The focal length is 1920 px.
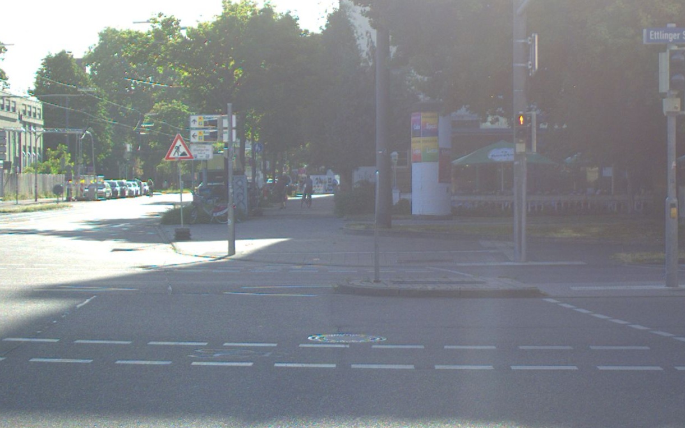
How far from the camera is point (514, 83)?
4557cm

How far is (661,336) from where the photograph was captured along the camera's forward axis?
19.4 metres

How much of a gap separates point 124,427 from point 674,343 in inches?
309

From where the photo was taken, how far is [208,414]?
42.9 feet

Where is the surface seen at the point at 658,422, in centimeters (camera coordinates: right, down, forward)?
(215, 141, 1306)

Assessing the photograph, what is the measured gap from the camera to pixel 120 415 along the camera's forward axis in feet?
42.4

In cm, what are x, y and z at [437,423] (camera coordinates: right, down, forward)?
(63, 138, 1271)

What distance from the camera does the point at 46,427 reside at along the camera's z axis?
12326 mm

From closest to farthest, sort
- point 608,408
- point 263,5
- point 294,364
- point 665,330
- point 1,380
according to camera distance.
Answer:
point 608,408 → point 1,380 → point 294,364 → point 665,330 → point 263,5

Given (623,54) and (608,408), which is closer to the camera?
(608,408)

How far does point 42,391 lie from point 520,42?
3334cm

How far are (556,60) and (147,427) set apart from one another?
1319 inches

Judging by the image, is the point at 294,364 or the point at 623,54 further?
the point at 623,54

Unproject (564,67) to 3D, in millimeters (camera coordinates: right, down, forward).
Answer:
(5830, -3810, 50339)

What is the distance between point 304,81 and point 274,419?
6283cm

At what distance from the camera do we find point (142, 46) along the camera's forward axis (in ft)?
258

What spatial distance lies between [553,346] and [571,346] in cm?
18

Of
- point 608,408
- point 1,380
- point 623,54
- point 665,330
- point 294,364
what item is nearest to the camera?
point 608,408

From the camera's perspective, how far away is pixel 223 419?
1281 centimetres

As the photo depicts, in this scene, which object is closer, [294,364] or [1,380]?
[1,380]

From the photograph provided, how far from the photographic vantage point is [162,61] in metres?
79.1

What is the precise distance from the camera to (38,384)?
48.5 ft

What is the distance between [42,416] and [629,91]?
37.3 meters
